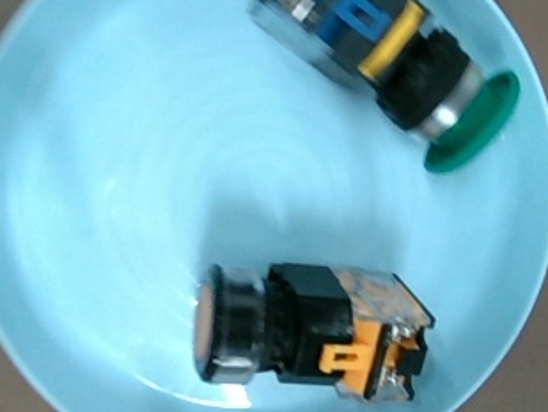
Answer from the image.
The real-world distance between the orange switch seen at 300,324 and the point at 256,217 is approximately 2 in.
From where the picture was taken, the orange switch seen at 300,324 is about 8 in away.
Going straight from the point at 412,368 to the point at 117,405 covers 4 in.
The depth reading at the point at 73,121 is 9 in.
